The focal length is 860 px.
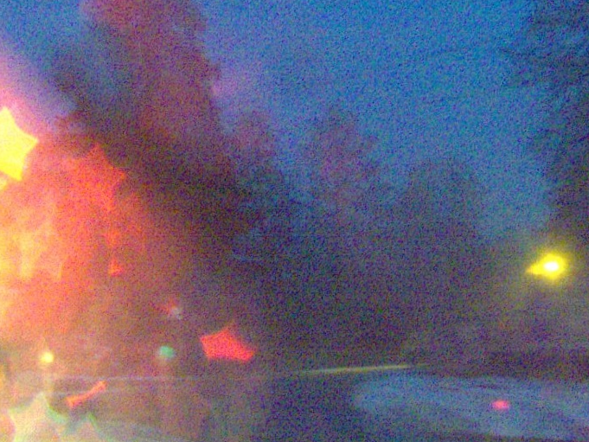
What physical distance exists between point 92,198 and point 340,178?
115 ft

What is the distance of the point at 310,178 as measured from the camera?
74.6 m

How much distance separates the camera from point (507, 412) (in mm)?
15486

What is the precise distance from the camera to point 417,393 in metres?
20.9

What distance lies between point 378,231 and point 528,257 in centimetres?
1598

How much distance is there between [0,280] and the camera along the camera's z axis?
132 ft

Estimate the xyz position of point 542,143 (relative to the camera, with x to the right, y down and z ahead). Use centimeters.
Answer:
(1209, -360, 4329)

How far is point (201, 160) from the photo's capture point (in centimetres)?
3944

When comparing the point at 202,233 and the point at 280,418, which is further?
the point at 202,233

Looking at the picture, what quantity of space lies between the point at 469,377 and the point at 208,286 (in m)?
14.8

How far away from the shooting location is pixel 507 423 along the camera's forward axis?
1370cm

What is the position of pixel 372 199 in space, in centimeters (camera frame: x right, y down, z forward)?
(624, -164, 7047)

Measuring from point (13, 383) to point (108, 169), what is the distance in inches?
450

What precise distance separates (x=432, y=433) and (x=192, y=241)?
1064 inches

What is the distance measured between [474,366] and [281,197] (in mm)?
42769

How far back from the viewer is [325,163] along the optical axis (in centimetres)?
7285

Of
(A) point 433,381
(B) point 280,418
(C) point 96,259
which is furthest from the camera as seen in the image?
(C) point 96,259

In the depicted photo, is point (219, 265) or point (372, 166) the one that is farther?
point (372, 166)

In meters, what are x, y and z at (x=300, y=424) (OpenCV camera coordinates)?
(0.10, 3.43, 14.76)

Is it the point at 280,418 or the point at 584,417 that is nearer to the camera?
the point at 584,417

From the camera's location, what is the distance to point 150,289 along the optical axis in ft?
123

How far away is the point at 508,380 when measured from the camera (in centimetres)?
2377

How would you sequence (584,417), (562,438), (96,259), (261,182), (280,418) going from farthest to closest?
(261,182) > (96,259) > (280,418) > (584,417) > (562,438)
